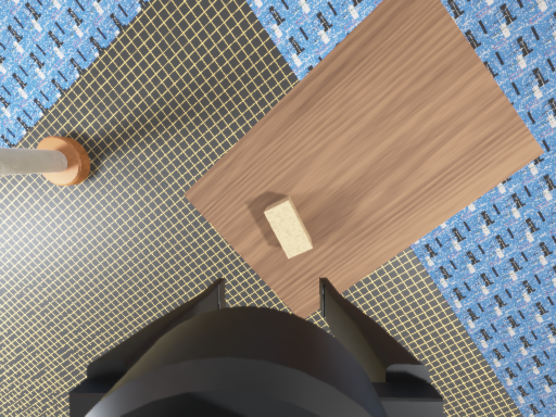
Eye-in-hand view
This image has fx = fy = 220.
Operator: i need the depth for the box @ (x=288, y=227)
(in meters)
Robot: 0.361 metres
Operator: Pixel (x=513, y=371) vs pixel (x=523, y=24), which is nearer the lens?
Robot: pixel (x=523, y=24)
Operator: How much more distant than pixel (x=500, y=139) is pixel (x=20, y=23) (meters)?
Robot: 0.805 metres
